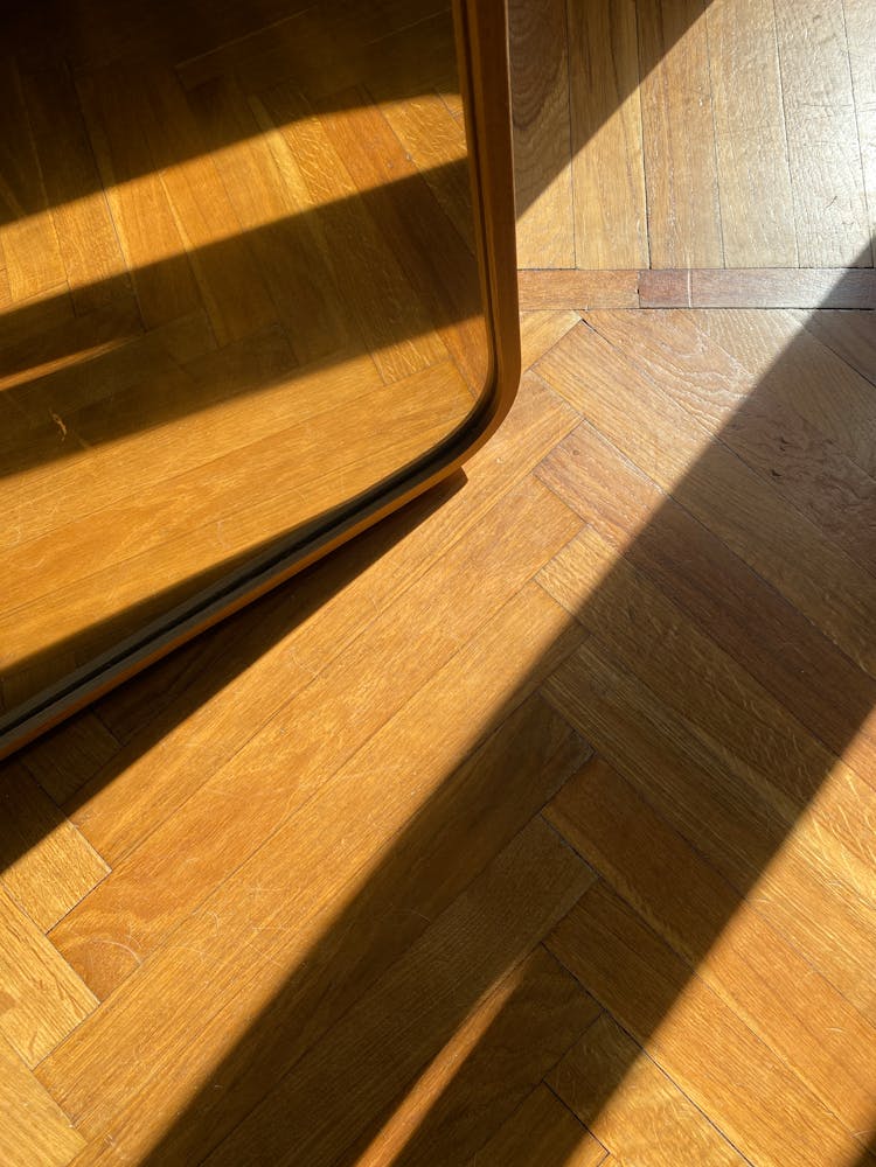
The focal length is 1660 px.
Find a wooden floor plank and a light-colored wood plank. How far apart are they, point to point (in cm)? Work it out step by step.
Wooden floor plank: pixel (227, 1000), depth ≈ 86.6 cm
Light-colored wood plank: pixel (312, 748), depth ≈ 90.9 cm
Gap in the image plane ≈ 13.4 cm
Depth gap = 90.9 - 86.6 = 4.3 cm
Distance = √(gap in the image plane² + depth gap²) = √(13.4² + 4.3²) = 14.1 cm
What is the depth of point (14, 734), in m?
0.89
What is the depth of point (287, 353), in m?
0.83
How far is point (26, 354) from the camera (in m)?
0.74
